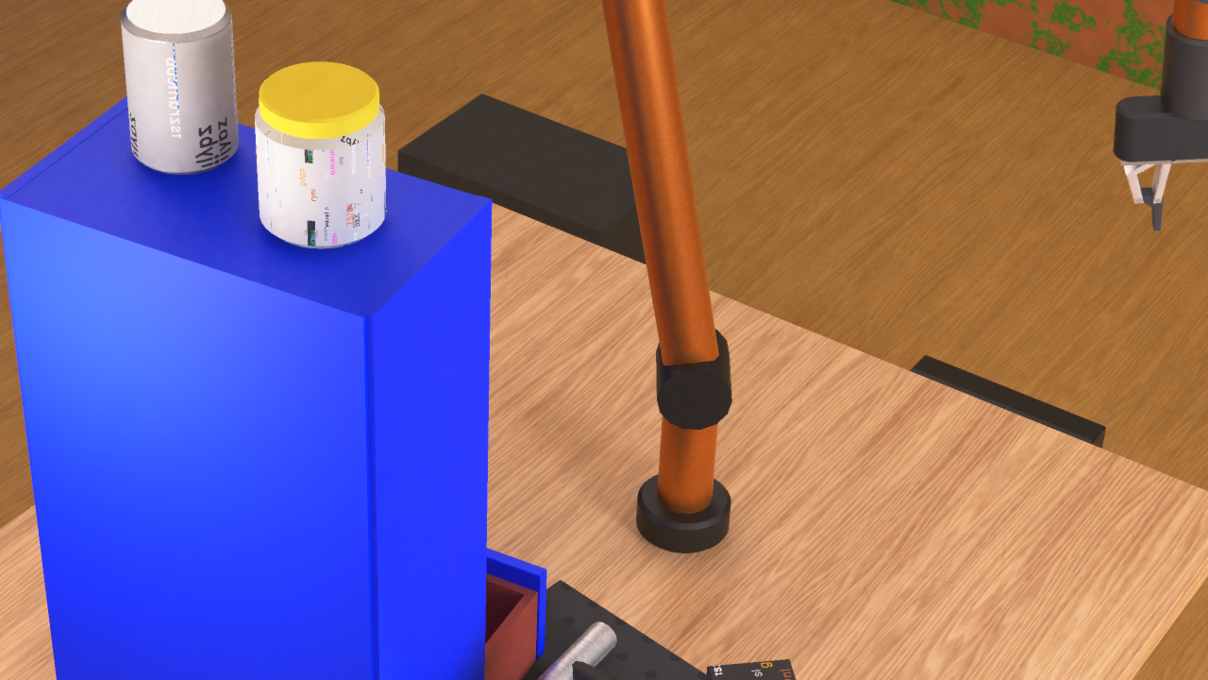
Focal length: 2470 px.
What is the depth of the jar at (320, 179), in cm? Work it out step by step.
Physical size ≈ 12.3 cm
Opposite edges: (318, 61), (322, 247)
Apparent size = √((322 − 318)² + (247 − 61)²) = 186 px
Depth = focal length × physical size ÷ apparent size = 2470 × 12.3 ÷ 186 = 163.3 cm
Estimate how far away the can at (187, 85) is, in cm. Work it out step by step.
Physical size ≈ 7.3 cm
Opposite edges: (126, 89), (235, 83)
Apparent size = √((235 − 126)² + (89 − 83)²) = 109 px
Depth = focal length × physical size ÷ apparent size = 2470 × 7.3 ÷ 109 = 165.4 cm
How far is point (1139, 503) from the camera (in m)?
2.328
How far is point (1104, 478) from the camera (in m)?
2.357
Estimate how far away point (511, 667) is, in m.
2.056
